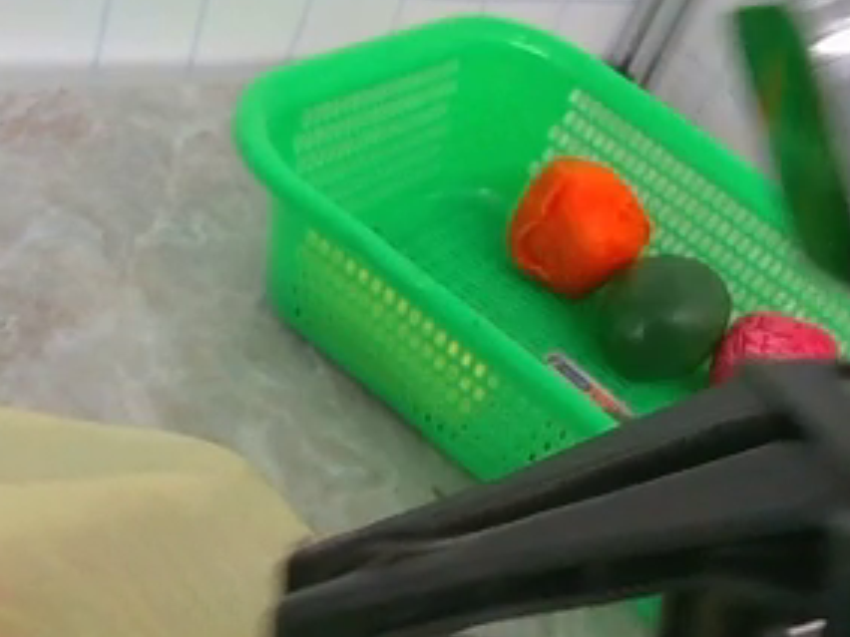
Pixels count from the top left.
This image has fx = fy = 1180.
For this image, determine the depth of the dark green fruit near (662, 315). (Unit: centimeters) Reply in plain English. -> Roughly 59.5 cm.
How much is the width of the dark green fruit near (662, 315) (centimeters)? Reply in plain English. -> It's about 6.8 cm across.
